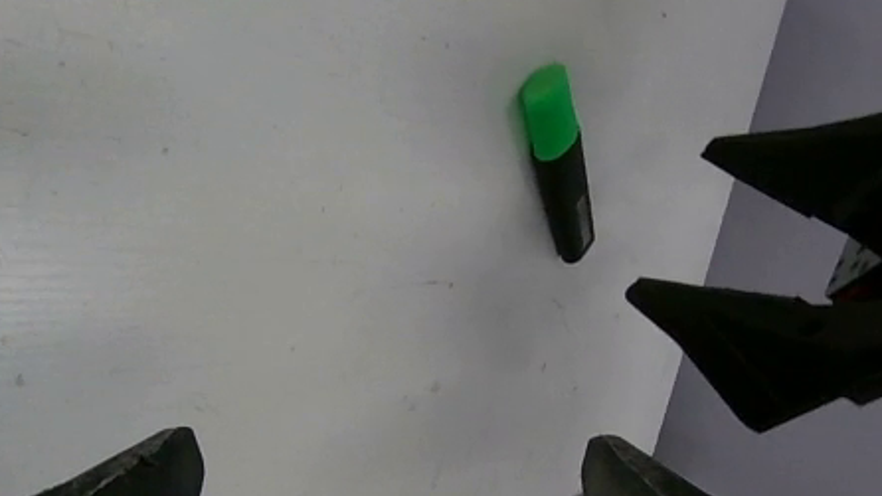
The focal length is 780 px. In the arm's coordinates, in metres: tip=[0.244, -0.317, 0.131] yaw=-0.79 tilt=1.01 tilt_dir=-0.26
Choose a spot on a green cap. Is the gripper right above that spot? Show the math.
Green cap: pixel (544, 91)
Spot straight below the gripper: (75, 318)
Gap right in the picture ~ 0.206 m
Gap up in the picture ~ 0.040 m
Picture right, in the arm's axes = (cos(yaw), sin(yaw)) = (cos(-0.79), sin(-0.79)) = (0.704, -0.710)
Picture up, in the arm's axes = (-sin(yaw), cos(yaw)) = (0.710, 0.704)
Move = gap right * picture right + gap up * picture up = 0.206 * (0.704, -0.710) + 0.040 * (0.710, 0.704) = (0.173, -0.118) m
Target = tip + move = (0.244, -0.317) + (0.173, -0.118) = (0.417, -0.435) m
Distance to move = sqrt(0.173**2 + (-0.118)**2) = 0.209 m
Lined up (within 0.02 m)? 0.209 >= 0.02, so no
